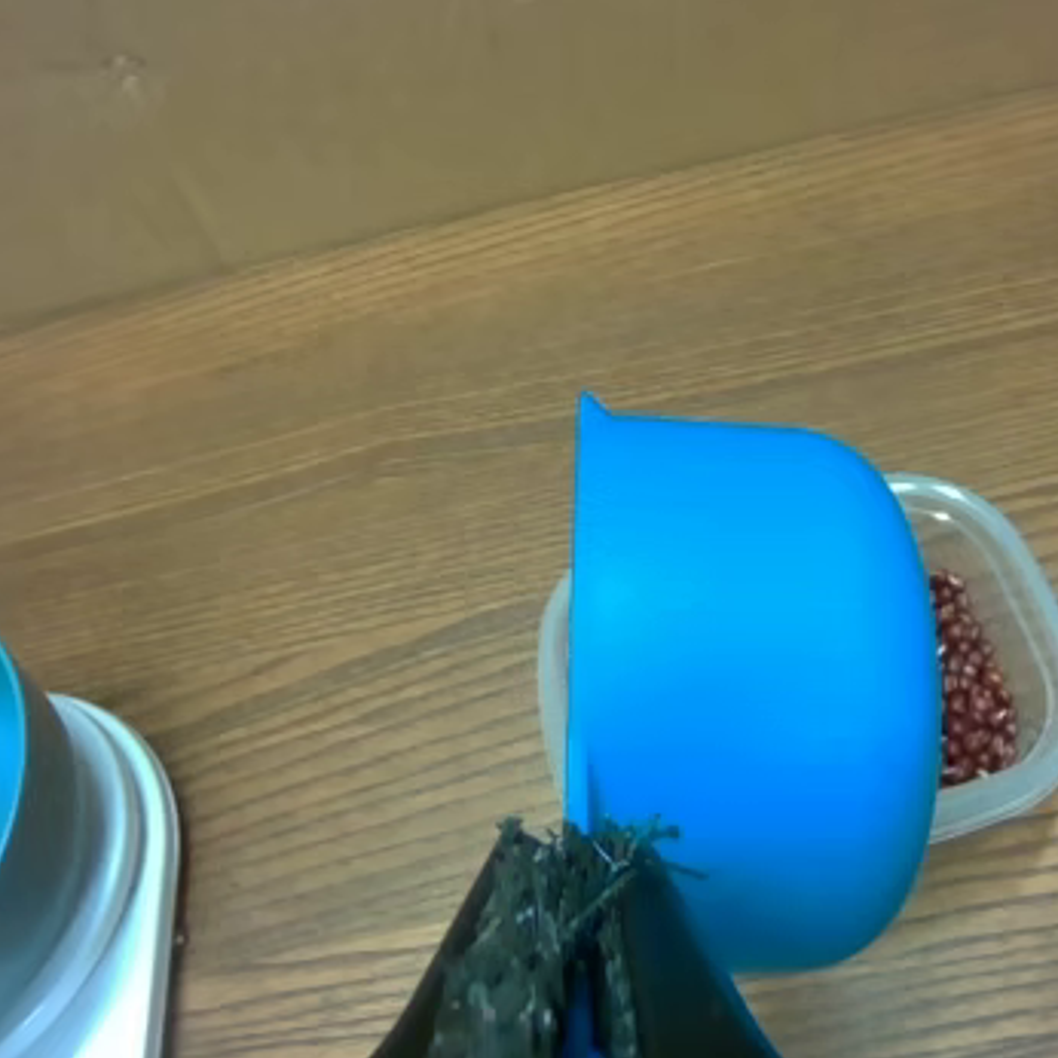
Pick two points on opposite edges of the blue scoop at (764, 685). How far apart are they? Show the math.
Real size ≈ 3.9 cm
Edge pixels: (568, 681), (935, 690)
Apparent size = √((935 − 568)² + (690 − 681)²) = 367 px
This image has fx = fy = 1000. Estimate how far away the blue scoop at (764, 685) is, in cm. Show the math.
Depth = focal length × real size / apparent size = 1000 × 3.9 / 367 = 10.6 cm
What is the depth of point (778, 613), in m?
0.10
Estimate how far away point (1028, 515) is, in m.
0.40
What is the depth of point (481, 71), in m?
0.48
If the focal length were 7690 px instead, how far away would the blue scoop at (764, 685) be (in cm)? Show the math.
Depth = focal length × real size / apparent size = 7690 × 3.9 / 367 = 81.7 cm
